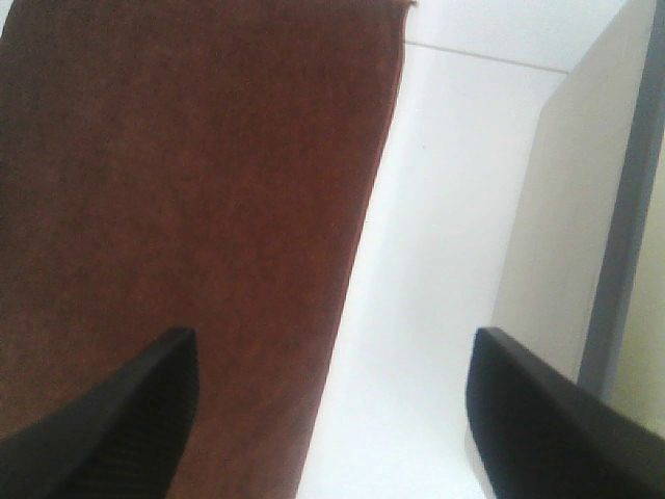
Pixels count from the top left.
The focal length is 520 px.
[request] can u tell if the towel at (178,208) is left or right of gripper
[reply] left
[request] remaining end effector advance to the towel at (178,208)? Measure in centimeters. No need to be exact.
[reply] ~28 centimeters
